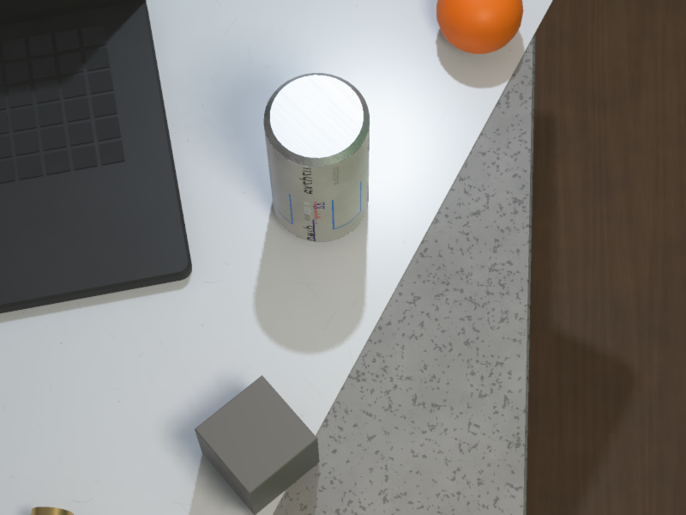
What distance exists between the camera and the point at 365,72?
112.1 cm

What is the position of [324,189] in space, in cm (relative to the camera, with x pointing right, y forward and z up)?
(-1.2, 99.0, 4.3)

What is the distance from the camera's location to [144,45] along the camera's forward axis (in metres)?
1.118

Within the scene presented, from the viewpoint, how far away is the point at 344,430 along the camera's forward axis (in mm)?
1018

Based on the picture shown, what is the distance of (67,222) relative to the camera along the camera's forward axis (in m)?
1.063

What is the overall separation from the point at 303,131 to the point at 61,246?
0.202 meters

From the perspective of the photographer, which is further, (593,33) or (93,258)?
(593,33)

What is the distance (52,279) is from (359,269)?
0.676 feet

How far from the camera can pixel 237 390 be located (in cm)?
102.7

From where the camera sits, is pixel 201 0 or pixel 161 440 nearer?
pixel 161 440

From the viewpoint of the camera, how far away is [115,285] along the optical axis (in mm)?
1045

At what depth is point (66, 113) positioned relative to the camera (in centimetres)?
109.5

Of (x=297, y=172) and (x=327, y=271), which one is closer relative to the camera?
(x=297, y=172)

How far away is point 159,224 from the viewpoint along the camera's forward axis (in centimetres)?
106.2

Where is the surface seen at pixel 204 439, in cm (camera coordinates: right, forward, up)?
(-8.5, 95.9, -11.1)

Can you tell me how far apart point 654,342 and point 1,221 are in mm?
871

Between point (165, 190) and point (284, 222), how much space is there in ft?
0.279
